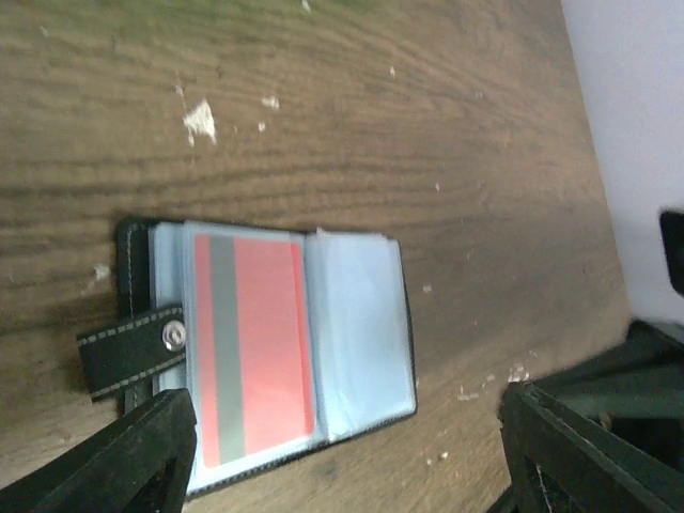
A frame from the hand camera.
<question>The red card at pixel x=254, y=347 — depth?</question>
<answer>The camera is 16.9 centimetres from the red card at pixel x=254, y=347.</answer>
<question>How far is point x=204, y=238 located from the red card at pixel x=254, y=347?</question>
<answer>My estimate is 4.8 centimetres.</answer>
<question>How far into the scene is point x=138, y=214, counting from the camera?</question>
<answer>About 15.9 centimetres.</answer>
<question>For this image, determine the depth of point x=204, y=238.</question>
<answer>About 16.2 centimetres.</answer>
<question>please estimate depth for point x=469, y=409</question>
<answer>Depth: 28.6 centimetres.</answer>
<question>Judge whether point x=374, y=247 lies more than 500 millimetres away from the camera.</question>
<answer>no</answer>
